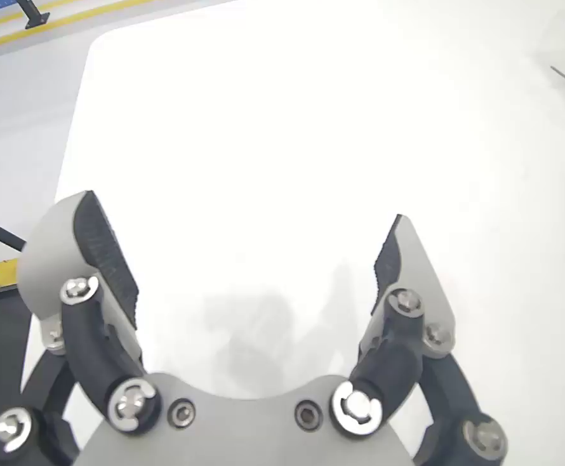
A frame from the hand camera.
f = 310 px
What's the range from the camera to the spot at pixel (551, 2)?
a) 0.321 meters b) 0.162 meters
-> a) 0.321 meters
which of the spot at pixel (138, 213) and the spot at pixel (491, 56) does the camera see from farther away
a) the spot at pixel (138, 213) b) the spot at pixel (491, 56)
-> b) the spot at pixel (491, 56)
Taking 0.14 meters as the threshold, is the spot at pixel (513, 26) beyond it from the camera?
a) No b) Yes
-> b) Yes
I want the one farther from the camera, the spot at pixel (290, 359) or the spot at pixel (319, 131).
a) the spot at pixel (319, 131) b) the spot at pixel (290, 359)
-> a) the spot at pixel (319, 131)
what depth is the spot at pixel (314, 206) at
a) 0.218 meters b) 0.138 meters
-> a) 0.218 meters
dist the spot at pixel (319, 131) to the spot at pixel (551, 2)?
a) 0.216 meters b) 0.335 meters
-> b) 0.335 meters
